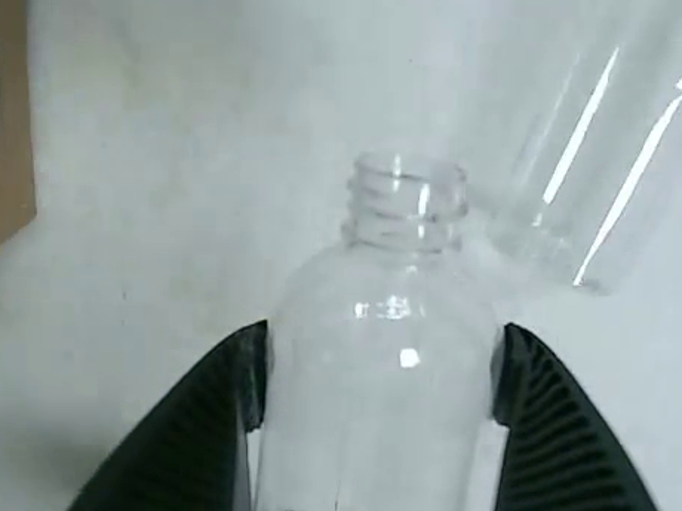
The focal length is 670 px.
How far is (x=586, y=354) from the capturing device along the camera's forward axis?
0.757 feet

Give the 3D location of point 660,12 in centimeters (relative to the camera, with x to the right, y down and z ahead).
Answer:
(9.1, -7.0, 18.8)

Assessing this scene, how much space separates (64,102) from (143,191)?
0.112ft

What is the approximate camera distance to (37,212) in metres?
0.229

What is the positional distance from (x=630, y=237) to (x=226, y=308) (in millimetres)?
139

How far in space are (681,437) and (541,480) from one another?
179 millimetres

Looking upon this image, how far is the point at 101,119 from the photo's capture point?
0.215m

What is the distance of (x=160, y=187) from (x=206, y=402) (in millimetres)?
124

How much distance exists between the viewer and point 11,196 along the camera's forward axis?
20.9cm

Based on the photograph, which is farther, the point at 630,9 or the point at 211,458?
the point at 630,9

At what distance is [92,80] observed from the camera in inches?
8.30

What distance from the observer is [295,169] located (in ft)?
0.709

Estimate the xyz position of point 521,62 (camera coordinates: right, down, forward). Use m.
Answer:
(0.053, -0.057, 0.197)

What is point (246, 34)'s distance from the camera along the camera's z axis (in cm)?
20.1

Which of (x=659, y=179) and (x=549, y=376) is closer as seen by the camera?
(x=549, y=376)

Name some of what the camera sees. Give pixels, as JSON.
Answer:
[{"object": "clear capless bottle", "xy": [384, 434]}]

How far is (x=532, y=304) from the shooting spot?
22.5 centimetres
